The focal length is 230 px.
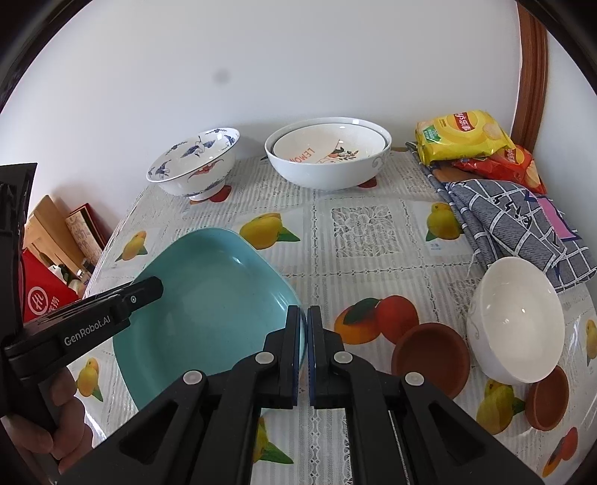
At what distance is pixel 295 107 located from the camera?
38.3 cm

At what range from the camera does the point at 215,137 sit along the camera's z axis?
39.3cm

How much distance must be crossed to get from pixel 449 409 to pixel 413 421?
1.2 centimetres

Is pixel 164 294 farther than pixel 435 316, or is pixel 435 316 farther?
pixel 435 316

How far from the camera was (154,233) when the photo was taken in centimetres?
33.4

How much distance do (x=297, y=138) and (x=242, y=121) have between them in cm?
12.9

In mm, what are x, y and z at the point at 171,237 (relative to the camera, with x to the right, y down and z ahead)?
(-208, -26, 321)

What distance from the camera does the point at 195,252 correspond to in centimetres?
17.4

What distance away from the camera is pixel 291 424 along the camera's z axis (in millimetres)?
156

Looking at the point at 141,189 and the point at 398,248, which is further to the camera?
the point at 141,189

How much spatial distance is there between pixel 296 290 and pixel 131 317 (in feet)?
0.54

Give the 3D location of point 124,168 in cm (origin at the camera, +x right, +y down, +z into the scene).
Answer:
(-47.6, -22.9, 44.1)

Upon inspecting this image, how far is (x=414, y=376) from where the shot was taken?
6.4cm

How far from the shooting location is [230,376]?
6.5 cm

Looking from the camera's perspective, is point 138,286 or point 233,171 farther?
point 233,171

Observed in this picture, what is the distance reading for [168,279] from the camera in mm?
168

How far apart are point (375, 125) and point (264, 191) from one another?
8.82 inches
